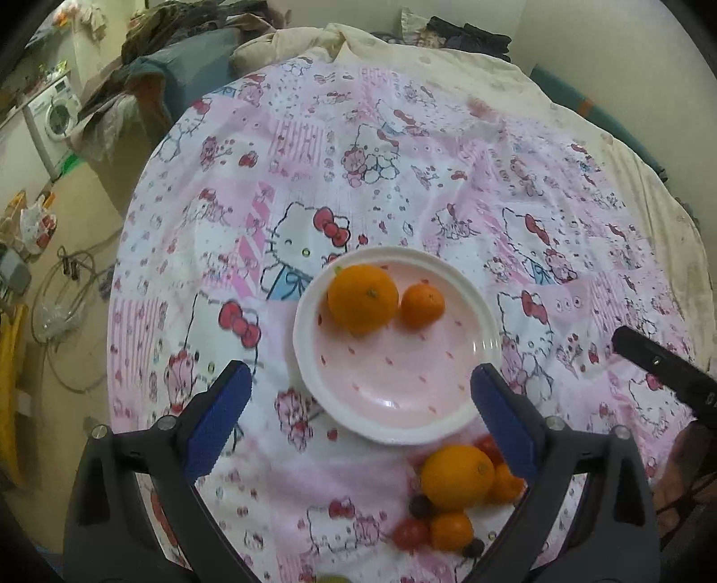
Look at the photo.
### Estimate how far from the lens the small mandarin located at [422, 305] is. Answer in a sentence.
From the lens, the small mandarin located at [422, 305] is about 25.4 cm away.

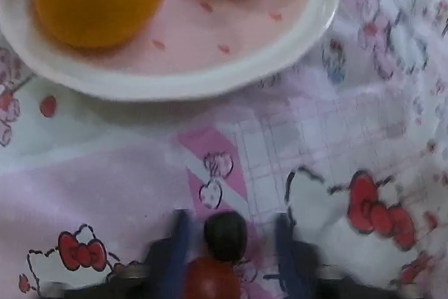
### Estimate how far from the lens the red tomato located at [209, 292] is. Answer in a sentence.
From the lens, the red tomato located at [209, 292] is about 10.4 cm away.

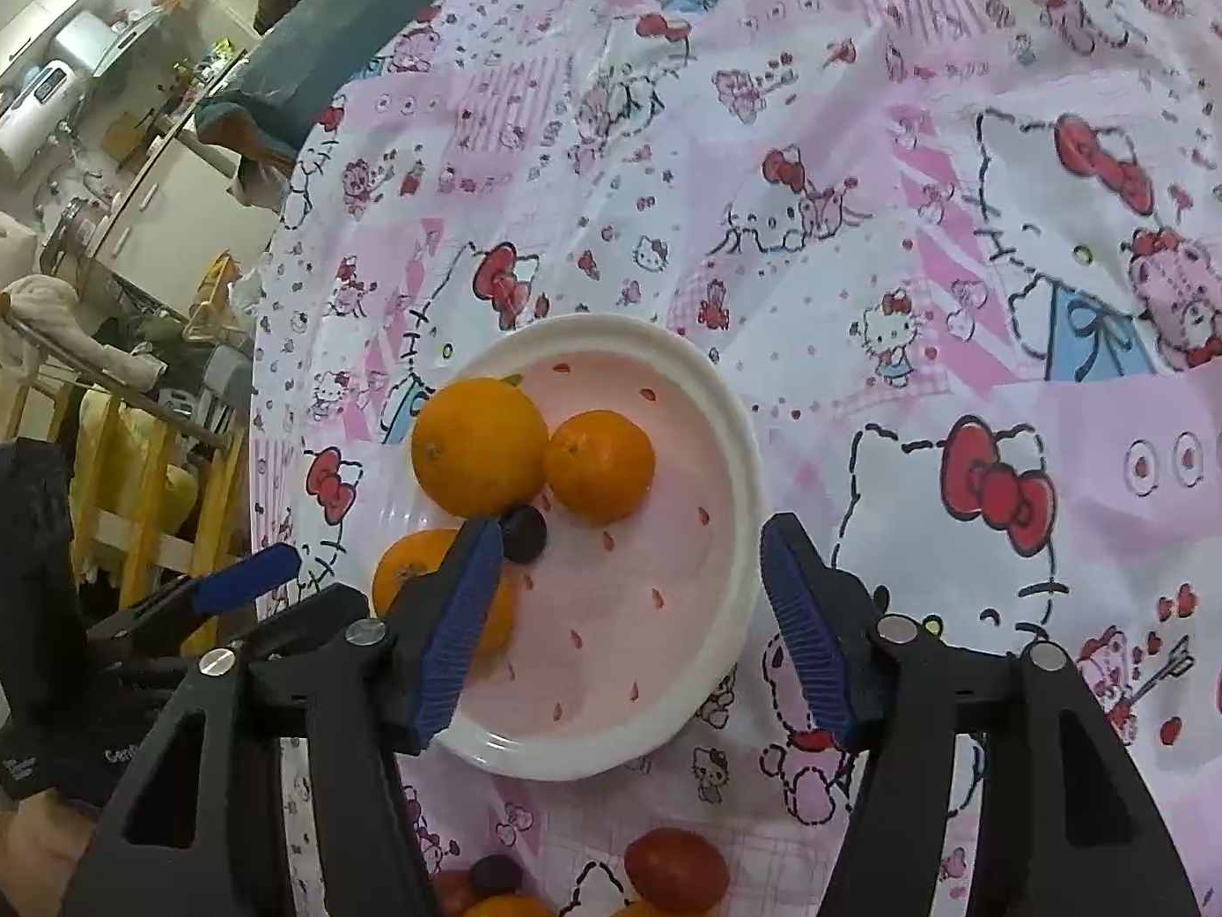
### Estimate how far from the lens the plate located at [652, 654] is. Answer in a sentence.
From the lens, the plate located at [652, 654] is about 18.4 cm away.

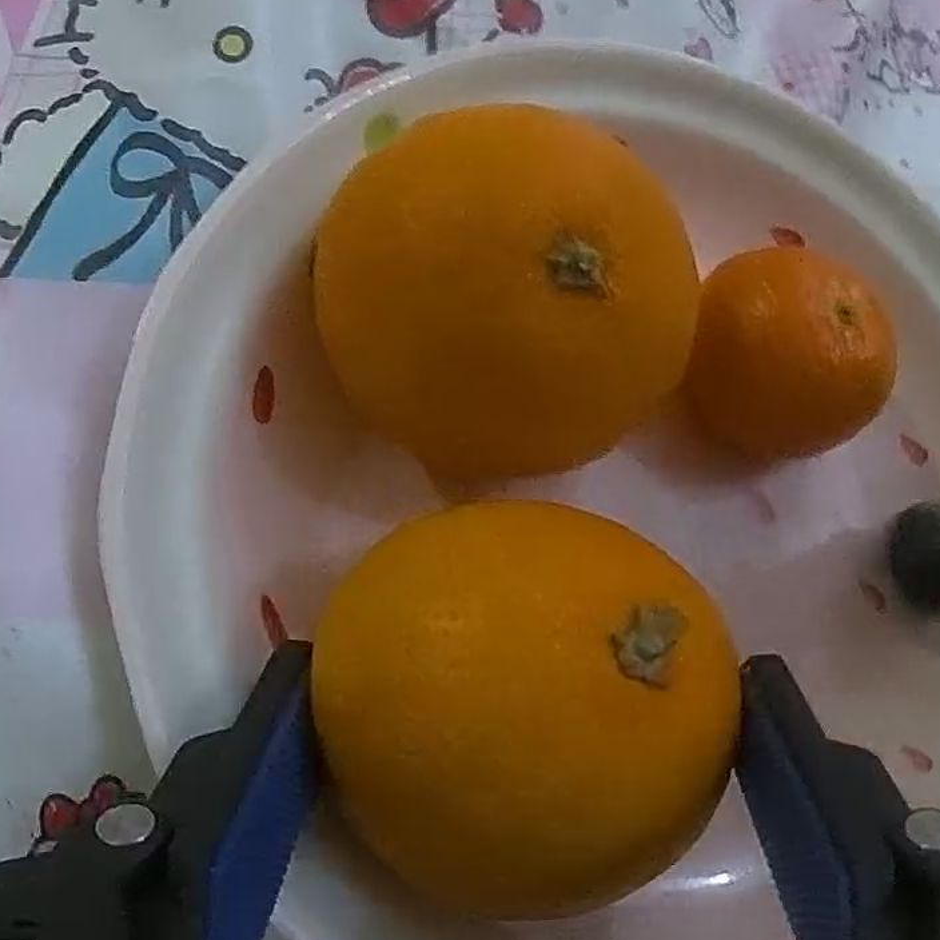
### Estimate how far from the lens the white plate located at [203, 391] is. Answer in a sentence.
From the lens, the white plate located at [203, 391] is about 12.1 cm away.

